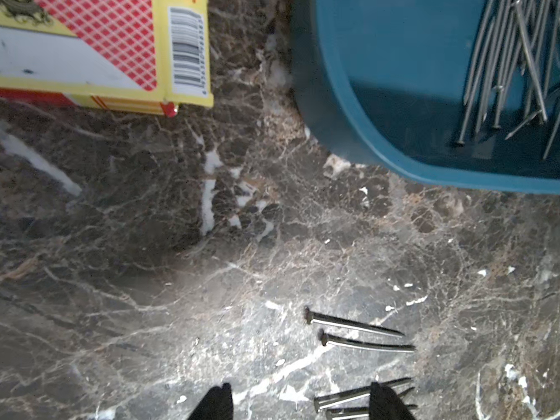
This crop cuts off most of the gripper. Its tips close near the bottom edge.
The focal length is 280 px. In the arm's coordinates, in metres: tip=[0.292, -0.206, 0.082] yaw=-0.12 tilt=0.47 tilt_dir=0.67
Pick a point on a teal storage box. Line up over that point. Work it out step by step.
Teal storage box: at (386, 81)
Where the gripper would land: (262, 319)
Offset right in the picture ≈ 0.071 m
Offset up in the picture ≈ 0.121 m
Picture right, in the arm's axes = (cos(yaw), sin(yaw)) = (cos(-0.12), sin(-0.12)) = (0.993, -0.120)
Picture up, in the arm's axes = (-sin(yaw), cos(yaw)) = (0.120, 0.993)
Move = offset right × picture right + offset up × picture up = 0.071 × (0.993, -0.120) + 0.121 × (0.120, 0.993) = (0.085, 0.112) m
Target = tip + move = (0.292, -0.206) + (0.085, 0.112) = (0.377, -0.094) m
Length of the move = √(0.085² + 0.112²) = 0.141 m
Lined up before moving (within 0.02 m)? 0.141 ≥ 0.02, so no
